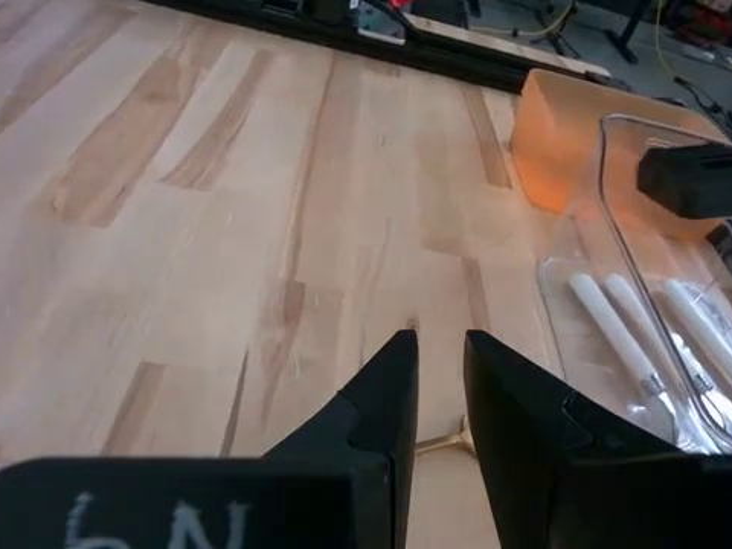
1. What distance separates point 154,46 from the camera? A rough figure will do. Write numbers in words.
Four hundred forty-eight millimetres.
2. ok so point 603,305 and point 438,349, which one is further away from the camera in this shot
Point 603,305.
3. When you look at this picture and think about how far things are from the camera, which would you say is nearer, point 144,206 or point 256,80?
Point 144,206.
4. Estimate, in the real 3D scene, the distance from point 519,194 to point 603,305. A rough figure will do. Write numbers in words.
One hundred twenty-nine millimetres.
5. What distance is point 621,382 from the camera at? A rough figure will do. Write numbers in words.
Two hundred seventy-three millimetres.
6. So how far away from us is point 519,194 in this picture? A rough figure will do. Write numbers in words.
Three hundred ninety-nine millimetres.
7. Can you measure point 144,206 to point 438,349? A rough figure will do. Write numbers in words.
One hundred eighty-nine millimetres.
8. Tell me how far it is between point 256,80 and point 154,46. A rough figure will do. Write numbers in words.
Ninety-five millimetres.
